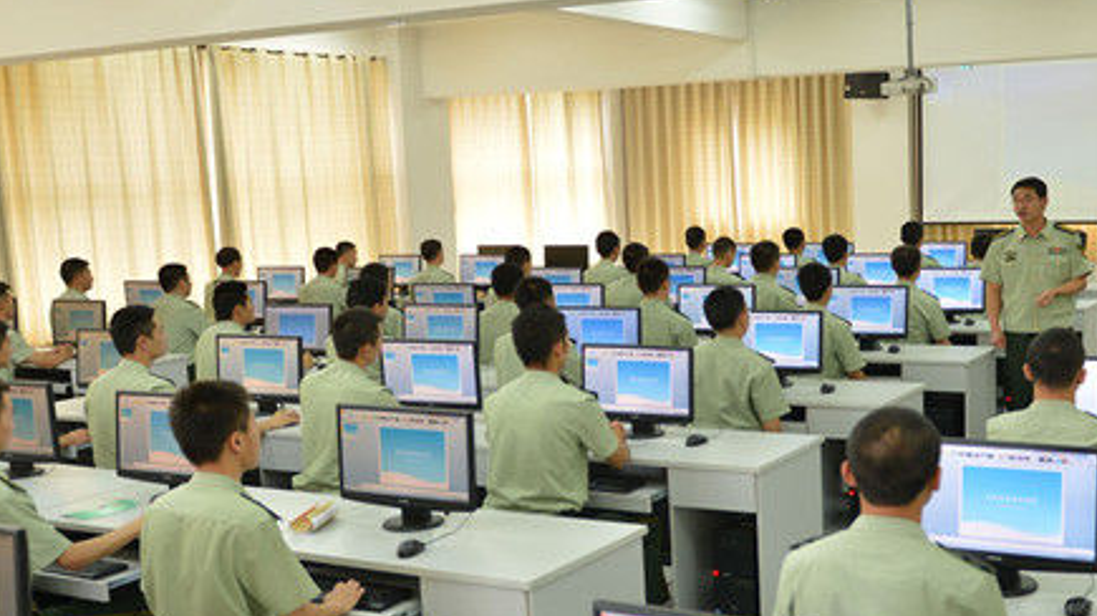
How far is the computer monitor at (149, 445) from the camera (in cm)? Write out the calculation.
Opposite edges: (170, 393), (170, 486)
True span ≈ 35.6 cm
Span in the image = 486 - 393 = 93 px
Focal length ≈ 1290 px
Depth = focal length · true span / span in the image = 1290 · 35.6 / 93 = 493.8 cm
